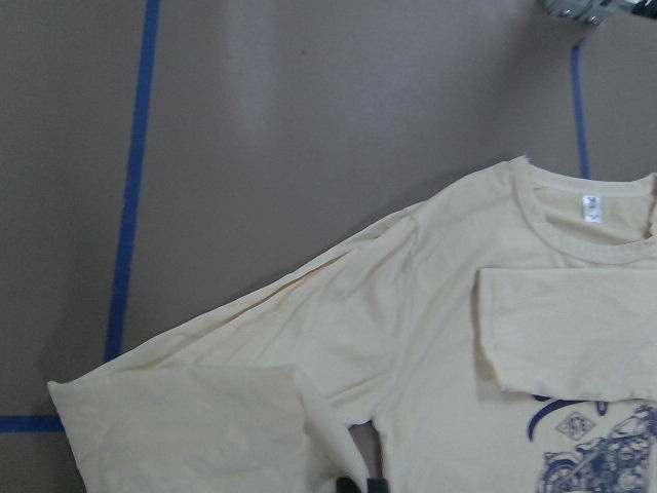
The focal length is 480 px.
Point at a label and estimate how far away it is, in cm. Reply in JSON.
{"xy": [591, 202], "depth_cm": 44.8}
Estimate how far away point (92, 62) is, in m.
0.345
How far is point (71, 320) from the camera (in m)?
0.307
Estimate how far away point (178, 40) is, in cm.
36.7
